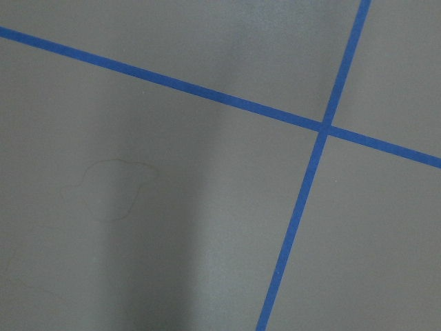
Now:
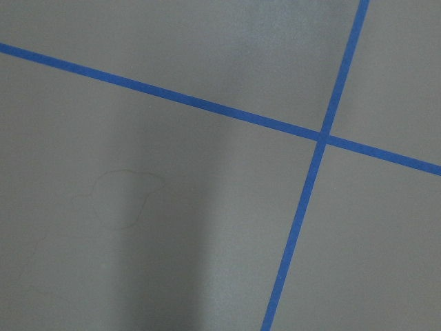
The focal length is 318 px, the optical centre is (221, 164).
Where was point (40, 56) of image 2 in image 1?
[26, 36]
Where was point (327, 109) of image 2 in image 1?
[330, 99]
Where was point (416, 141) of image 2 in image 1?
[420, 132]
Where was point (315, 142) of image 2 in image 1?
[316, 132]
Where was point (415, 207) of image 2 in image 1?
[417, 201]
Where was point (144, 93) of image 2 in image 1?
[137, 78]
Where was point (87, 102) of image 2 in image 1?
[76, 87]
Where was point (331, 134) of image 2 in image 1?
[332, 124]
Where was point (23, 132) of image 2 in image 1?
[8, 118]
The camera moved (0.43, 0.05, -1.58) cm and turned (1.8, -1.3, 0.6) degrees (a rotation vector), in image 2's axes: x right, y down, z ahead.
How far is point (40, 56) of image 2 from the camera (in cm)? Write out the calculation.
Same point in image 1: (26, 36)
Lens distortion: small
Corrected for the turn = (26, 36) rotated by (-1.8, 1.3, -0.6) degrees = (37, 51)
Disparity in y = 51 - 56 = -5 px, too small to triangulate
Estimated depth: about 35.6 cm
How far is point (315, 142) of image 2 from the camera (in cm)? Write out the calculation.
Same point in image 1: (316, 132)
Lens distortion: small
Corrected for the turn = (316, 132) rotated by (-1.8, 1.3, -0.6) degrees = (323, 141)
Disparity in x = 323 - 315 = 8 px, too small to triangulate
Estimated depth: about 34.7 cm
